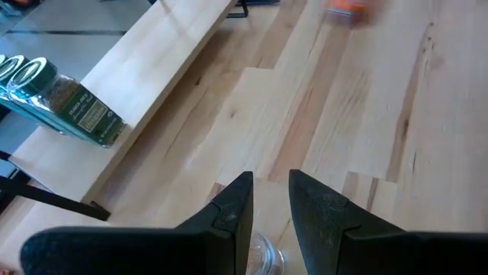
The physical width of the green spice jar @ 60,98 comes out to 5 centimetres.
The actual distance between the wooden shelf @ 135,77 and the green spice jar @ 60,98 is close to 14 centimetres.
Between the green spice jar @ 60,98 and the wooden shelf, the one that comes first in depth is the green spice jar.
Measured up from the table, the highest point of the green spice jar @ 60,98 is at 15 centimetres.
